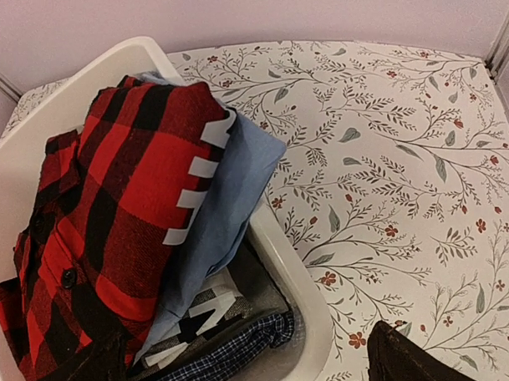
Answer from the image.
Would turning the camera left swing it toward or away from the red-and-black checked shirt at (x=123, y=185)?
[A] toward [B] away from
A
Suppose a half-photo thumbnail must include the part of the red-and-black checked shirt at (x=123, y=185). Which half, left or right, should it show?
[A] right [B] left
B
